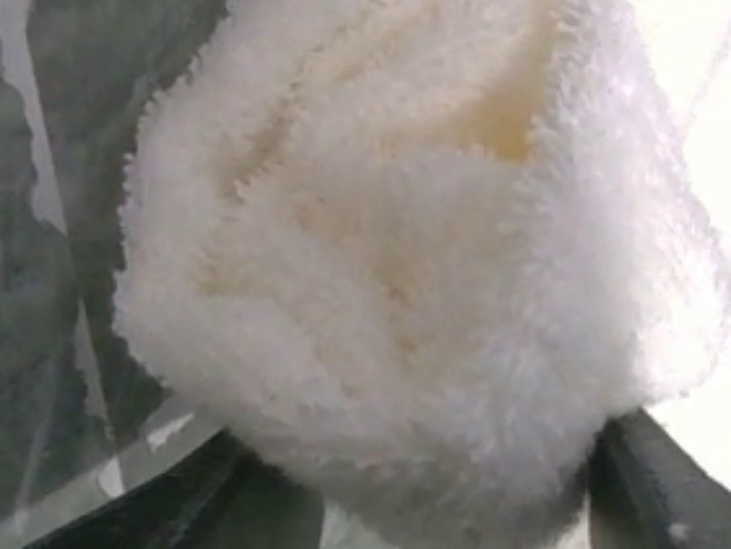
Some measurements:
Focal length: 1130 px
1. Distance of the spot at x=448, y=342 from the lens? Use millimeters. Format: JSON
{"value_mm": 113}
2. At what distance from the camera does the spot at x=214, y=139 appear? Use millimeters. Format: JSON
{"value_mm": 122}
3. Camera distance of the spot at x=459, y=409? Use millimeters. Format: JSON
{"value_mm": 113}
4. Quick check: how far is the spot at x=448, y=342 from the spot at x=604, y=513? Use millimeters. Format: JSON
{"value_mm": 23}
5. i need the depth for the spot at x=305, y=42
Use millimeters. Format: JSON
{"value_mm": 122}
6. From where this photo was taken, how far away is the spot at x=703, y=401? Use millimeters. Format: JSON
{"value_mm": 140}
